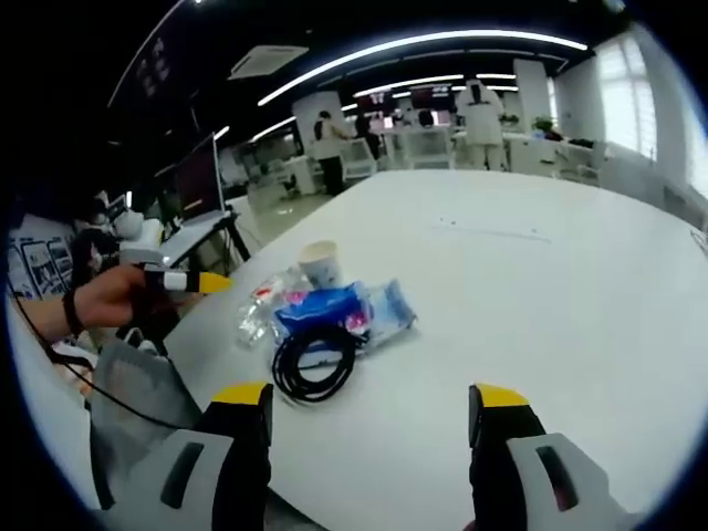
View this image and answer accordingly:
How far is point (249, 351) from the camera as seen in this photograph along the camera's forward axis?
1.105 ft

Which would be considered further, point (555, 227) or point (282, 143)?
point (282, 143)

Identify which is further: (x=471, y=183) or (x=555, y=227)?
(x=471, y=183)

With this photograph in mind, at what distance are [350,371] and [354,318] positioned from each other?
0.292ft

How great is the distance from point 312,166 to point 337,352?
395.0 centimetres

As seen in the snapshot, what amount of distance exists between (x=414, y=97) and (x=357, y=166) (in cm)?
139.3

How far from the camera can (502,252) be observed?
1.308ft

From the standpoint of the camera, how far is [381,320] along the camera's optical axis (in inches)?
12.60

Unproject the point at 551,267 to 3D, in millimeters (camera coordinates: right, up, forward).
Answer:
(343, 16, 331)

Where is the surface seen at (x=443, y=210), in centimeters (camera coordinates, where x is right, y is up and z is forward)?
(21.7, 18.2, 60.9)

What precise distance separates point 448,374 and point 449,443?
84mm

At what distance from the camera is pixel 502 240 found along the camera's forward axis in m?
0.432

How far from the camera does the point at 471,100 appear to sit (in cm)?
184.6

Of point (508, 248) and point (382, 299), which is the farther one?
point (508, 248)

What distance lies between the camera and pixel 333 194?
3.361m

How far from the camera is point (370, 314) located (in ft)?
1.050

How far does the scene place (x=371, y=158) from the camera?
255.5cm

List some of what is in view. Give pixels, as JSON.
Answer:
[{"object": "white worktop", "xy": [575, 299]}]
